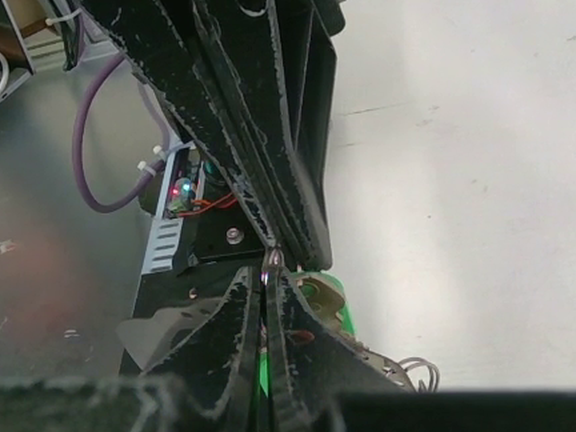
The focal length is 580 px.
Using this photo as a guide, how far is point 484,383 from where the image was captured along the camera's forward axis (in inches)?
13.29

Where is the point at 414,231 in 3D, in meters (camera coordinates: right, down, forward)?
(0.091, 0.011, 0.421)

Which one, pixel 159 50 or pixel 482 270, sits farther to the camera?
pixel 482 270

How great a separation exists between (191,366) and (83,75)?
2.225ft

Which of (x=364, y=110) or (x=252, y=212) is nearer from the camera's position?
(x=252, y=212)

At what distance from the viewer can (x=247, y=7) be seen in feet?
0.426

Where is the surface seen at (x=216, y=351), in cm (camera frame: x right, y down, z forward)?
(-1.1, 2.1, 8.9)

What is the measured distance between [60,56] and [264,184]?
2.186 ft

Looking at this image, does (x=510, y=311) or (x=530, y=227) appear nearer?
(x=510, y=311)

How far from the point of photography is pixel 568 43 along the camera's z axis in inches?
20.21

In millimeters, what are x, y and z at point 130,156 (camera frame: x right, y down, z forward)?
(-157, -59, 565)

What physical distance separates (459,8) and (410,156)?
8.43 inches

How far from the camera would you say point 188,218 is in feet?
1.603

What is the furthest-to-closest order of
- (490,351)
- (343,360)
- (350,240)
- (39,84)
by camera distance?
(39,84), (350,240), (490,351), (343,360)

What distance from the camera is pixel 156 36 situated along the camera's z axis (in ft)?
0.442

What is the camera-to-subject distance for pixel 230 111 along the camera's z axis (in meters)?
0.144

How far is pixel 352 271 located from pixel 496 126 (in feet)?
0.576

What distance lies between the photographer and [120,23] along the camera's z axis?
5.21 inches

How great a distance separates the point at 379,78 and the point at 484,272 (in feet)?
0.779

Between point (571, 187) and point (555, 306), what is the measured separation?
10.0cm

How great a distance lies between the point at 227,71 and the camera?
13.7 centimetres

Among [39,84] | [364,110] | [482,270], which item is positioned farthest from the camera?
[39,84]

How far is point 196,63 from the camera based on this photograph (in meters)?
0.138
